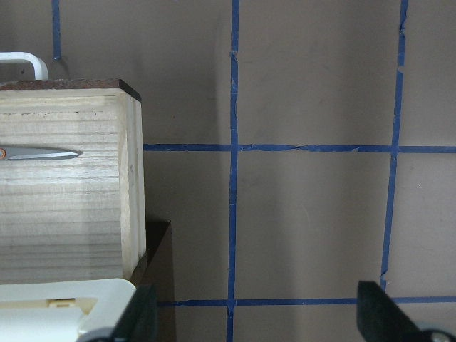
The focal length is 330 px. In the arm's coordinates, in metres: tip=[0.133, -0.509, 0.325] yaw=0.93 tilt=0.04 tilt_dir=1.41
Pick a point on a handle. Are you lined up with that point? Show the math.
Handle: pixel (7, 57)
Going straight down, the gripper lands at: (231, 193)
Error right in the picture ≈ -0.225 m
Error up in the picture ≈ 0.161 m
Picture right, in the arm's axes = (cos(yaw), sin(yaw)) = (cos(0.93), sin(0.93)) = (0.598, 0.802)
Picture up, in the arm's axes = (-sin(yaw), cos(yaw)) = (-0.802, 0.598)
Move = error right × picture right + error up × picture up = -0.225 × (0.598, 0.802) + 0.161 × (-0.802, 0.598) = (-0.264, -0.084) m
Target = tip + move = (0.133, -0.509) + (-0.264, -0.084) = (-0.131, -0.593) m
Length of the move = √((-0.264)² + (-0.084)²) = 0.277 m
Lined up (within 0.02 m)? 0.277 ≥ 0.02, so no
